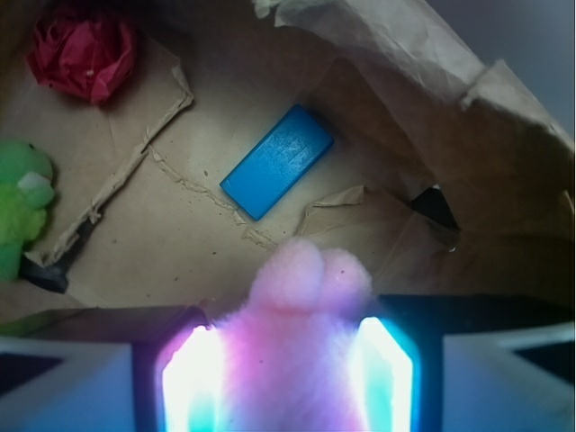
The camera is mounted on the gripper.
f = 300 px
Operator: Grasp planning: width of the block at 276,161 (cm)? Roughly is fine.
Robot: Approximately 3 centimeters.
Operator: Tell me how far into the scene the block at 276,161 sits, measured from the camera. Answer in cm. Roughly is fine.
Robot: Approximately 18 centimeters.
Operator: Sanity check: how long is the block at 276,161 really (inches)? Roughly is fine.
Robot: Approximately 3 inches.
